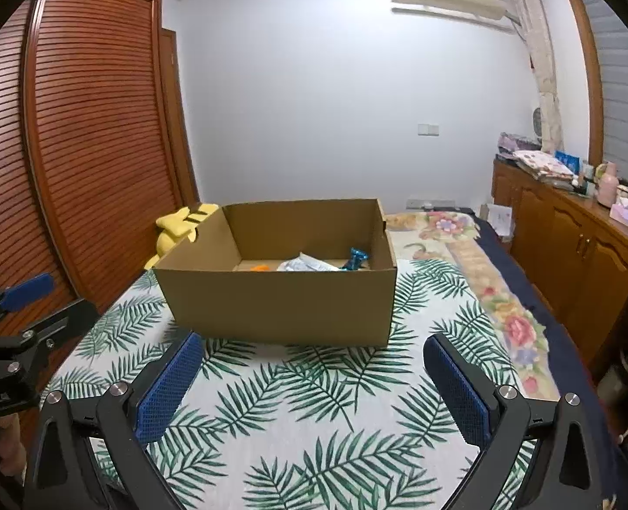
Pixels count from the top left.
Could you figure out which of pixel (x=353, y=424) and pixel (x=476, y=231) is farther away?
Pixel (x=476, y=231), it's more distant.
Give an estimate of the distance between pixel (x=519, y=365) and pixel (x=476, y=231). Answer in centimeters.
Roughly 82.1 cm.
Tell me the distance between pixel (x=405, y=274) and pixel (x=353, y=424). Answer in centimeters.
Best guess: 29.6 cm.
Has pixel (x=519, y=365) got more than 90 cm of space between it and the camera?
No.
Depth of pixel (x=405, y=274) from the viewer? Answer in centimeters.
It's roughly 46.5 cm from the lens.
